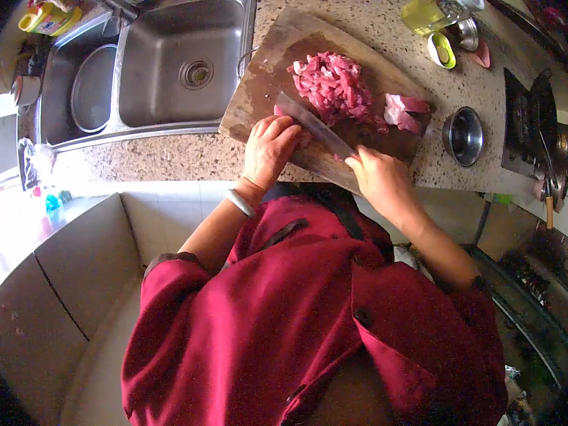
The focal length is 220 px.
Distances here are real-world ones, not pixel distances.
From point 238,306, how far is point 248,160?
0.251 meters

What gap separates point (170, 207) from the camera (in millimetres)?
1273

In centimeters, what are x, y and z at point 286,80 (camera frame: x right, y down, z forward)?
(0.4, -22.7, 32.8)

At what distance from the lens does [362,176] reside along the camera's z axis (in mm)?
288

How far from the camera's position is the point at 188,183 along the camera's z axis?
1.172m

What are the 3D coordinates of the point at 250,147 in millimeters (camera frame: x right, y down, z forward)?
(-55, -108, 347)

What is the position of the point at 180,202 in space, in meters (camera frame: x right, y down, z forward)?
(-0.650, -0.059, 1.271)

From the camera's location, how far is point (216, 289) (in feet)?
0.676

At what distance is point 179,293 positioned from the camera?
205 mm

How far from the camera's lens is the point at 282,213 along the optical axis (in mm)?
412

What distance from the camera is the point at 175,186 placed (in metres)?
1.147

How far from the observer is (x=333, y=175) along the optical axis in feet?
1.305

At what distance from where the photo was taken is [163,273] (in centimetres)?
25.5
